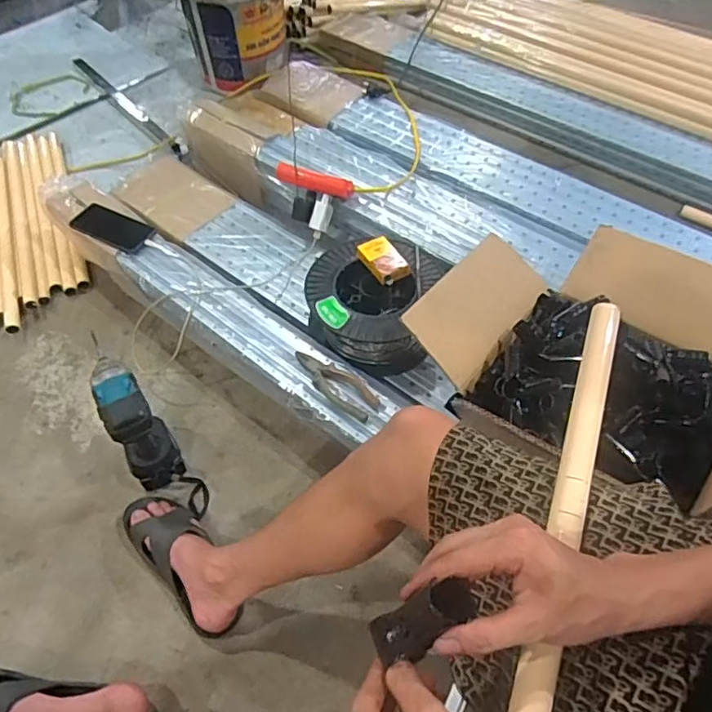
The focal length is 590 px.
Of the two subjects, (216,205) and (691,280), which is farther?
(216,205)

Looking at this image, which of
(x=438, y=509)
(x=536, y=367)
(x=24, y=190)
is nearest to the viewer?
(x=438, y=509)

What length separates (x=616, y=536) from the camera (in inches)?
18.28

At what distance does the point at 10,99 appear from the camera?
1626 millimetres

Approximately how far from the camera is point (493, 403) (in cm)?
86.7

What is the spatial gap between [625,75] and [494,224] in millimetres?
624

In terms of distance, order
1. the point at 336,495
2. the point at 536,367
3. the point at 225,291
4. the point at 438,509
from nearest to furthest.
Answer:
the point at 438,509 < the point at 336,495 < the point at 536,367 < the point at 225,291

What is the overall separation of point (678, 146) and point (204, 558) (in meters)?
1.372

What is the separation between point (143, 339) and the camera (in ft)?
3.871

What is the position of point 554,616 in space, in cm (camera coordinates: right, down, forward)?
(12.6, 16.5, 37.3)

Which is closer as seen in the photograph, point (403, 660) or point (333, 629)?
point (403, 660)

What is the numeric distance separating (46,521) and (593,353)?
88.8cm

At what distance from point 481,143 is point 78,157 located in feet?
3.337

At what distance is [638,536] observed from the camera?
0.462m

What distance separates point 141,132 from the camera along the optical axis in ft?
5.191

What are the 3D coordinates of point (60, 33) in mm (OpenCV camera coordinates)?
(-925, -1006, 1836)

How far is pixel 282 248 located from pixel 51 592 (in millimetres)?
727

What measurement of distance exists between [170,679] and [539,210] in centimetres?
110.6

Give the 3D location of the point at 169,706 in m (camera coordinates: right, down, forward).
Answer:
(-0.256, 0.481, 0.806)

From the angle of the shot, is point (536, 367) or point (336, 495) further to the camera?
point (536, 367)

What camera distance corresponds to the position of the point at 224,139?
1294 millimetres

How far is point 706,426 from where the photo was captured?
0.790 metres

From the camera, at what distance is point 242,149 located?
1281mm
